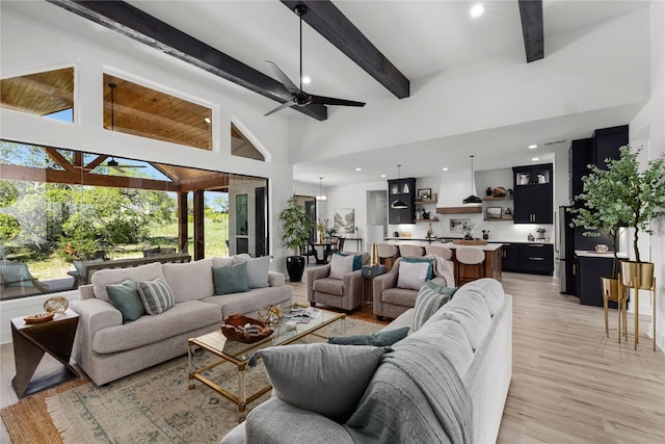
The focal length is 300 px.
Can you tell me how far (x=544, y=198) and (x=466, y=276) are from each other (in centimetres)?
354

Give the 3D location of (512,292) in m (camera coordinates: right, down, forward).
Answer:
(3.33, 1.30, 5.55)

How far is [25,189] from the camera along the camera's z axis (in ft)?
11.5

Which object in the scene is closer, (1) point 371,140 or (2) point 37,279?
(2) point 37,279

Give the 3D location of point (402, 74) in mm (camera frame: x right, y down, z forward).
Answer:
(1089, -2291, 4664)

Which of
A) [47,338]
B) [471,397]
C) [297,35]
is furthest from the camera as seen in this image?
[297,35]

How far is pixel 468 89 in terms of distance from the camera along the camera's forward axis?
173 inches

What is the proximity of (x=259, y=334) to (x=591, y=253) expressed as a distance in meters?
5.14

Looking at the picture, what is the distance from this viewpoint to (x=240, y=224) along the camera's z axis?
6.06 meters

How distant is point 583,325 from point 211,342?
4.35 m

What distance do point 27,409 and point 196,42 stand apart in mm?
3961

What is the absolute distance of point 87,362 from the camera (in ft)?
8.35

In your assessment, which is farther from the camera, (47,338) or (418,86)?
(418,86)

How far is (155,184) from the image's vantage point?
15.2ft

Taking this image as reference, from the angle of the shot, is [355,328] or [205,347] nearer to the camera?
[205,347]

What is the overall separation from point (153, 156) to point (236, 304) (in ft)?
8.73

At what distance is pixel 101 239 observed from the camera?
13.4ft

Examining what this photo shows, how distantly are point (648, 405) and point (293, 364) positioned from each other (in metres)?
2.84

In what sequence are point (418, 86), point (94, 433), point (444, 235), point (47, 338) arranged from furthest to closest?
point (444, 235), point (418, 86), point (47, 338), point (94, 433)

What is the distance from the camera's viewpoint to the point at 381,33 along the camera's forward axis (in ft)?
11.9

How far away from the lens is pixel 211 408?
2197 millimetres

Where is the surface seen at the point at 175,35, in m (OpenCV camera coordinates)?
(-1.85, -2.19, 3.53)

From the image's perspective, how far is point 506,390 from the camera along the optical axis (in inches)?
88.3
